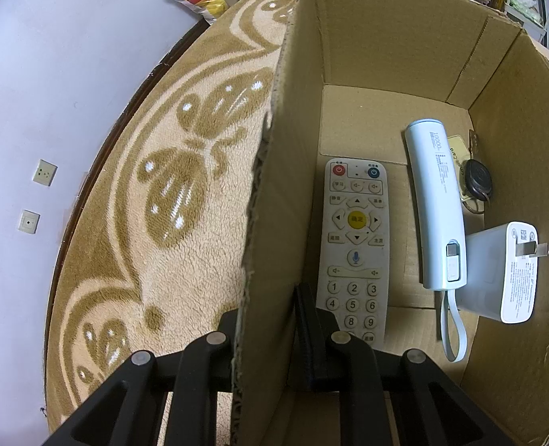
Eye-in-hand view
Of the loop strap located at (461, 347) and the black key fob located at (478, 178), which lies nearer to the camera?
The loop strap is in front.
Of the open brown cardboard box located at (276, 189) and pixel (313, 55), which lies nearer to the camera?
The open brown cardboard box located at (276, 189) is in front.
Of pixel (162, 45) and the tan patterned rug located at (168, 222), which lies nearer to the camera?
The tan patterned rug located at (168, 222) is in front.
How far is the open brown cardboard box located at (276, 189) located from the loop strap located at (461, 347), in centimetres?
Estimated: 13.1 centimetres.
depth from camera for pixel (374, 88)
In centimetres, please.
Somewhere near 16.9 centimetres.
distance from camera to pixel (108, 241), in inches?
Depth: 8.9 inches.
